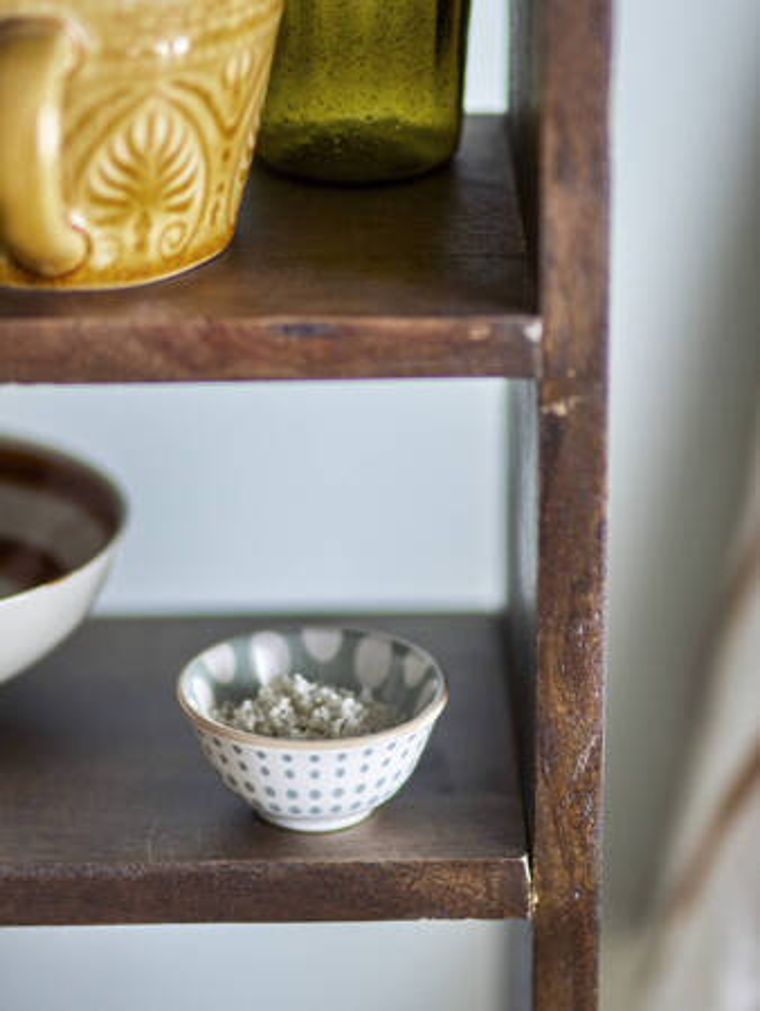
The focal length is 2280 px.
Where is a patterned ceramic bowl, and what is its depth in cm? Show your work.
Position in the image: (322, 762)
Endpoints: (192, 722), (437, 717)
Size in the image = √((437 − 192)² + (722 − 717)²) = 245 px
True size ≈ 8.6 cm
Depth = focal length × true size / size in the image = 2280 × 8.6 / 245 = 80.0 cm
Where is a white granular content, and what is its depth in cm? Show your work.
Position in the image: (306, 711)
Endpoints: (214, 711), (392, 713)
Size in the image = √((392 − 214)² + (713 − 711)²) = 178 px
True size ≈ 6.5 cm
Depth = focal length × true size / size in the image = 2280 × 6.5 / 178 = 83.3 cm
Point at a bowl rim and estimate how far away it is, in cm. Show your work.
Position in the image: (315, 742)
Endpoints: (178, 702), (446, 695)
Size in the image = √((446 − 178)² + (702 − 695)²) = 268 px
True size ≈ 9.4 cm
Depth = focal length × true size / size in the image = 2280 × 9.4 / 268 = 80.0 cm
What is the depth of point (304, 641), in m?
0.881
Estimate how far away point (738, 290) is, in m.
1.051
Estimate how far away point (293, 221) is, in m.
0.803
